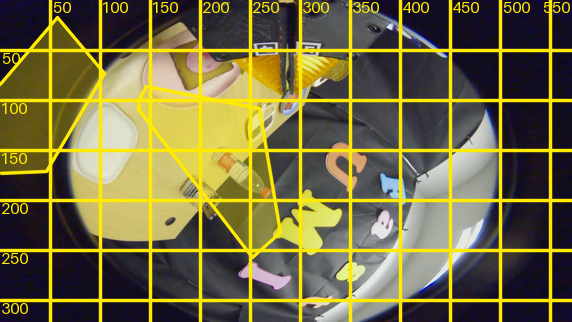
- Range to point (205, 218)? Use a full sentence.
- The camera's distance to point (205, 218) comes out to 66.8 cm.
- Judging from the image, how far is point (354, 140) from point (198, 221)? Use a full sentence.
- distance from point (354, 140) to point (198, 221) is roughly 118.2 cm
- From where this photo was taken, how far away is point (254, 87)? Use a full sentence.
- From where the picture was taken, point (254, 87) is about 38.1 cm away.
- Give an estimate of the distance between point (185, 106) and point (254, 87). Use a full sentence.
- The distance from point (185, 106) to point (254, 87) is 24.2 cm.
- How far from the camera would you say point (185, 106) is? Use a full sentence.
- The distance between the lens and point (185, 106) is 20.4 cm.
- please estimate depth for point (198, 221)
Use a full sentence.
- The camera's distance to point (198, 221) comes out to 65.1 cm.
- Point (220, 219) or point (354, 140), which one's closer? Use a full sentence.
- Between point (220, 219) and point (354, 140), the nearer to the camera turns out to be point (220, 219).
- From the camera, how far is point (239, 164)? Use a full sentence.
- The range from the camera to point (239, 164) is 42.5 cm.
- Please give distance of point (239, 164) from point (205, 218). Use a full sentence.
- The direct distance between point (239, 164) and point (205, 218) works out to 53.5 cm.
